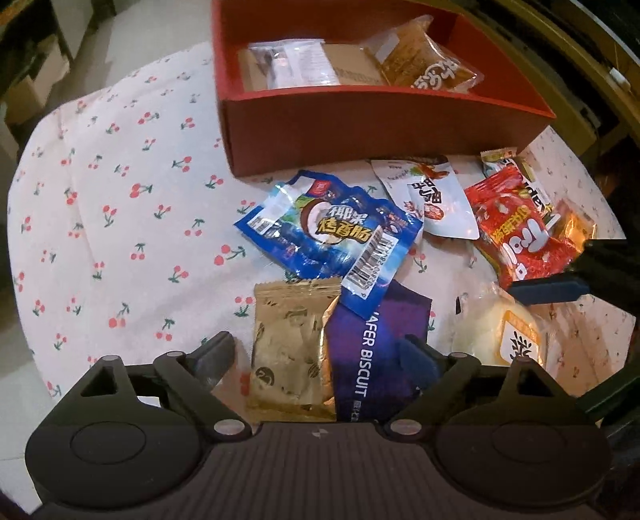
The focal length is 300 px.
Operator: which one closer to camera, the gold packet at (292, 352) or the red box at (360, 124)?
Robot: gold packet
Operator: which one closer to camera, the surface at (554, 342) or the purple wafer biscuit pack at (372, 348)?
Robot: purple wafer biscuit pack at (372, 348)
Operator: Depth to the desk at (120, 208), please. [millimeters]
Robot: 168
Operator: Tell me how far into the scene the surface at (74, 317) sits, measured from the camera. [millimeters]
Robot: 140
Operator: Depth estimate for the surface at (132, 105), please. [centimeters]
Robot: 19.4
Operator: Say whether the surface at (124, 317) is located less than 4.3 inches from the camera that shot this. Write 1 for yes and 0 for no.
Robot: 0
